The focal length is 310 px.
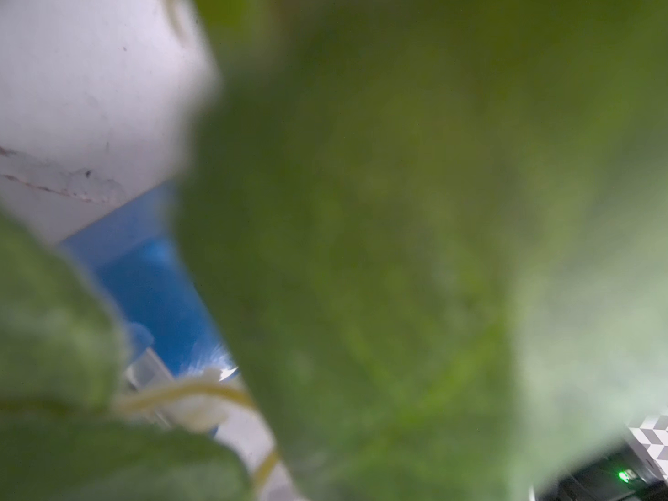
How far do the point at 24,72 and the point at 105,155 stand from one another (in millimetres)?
25

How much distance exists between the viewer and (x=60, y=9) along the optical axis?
3.84 inches

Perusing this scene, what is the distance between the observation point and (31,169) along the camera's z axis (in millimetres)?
91

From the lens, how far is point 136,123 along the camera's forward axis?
0.118 meters

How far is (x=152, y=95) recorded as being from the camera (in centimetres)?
12.3

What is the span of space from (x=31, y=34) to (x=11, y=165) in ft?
0.115

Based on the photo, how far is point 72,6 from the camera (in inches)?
3.94

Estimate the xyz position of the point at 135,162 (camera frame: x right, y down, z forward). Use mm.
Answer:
(-71, -30, 117)

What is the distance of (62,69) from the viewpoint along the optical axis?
0.098 metres

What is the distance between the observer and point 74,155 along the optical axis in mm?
100

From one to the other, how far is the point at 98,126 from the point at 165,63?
0.131 ft

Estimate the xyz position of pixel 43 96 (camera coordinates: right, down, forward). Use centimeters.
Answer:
(-8.2, -4.1, 9.4)

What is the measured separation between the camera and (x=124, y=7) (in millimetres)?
115

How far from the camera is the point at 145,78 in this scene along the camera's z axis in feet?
0.398

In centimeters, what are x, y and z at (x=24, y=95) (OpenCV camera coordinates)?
(-8.3, -3.9, 9.0)
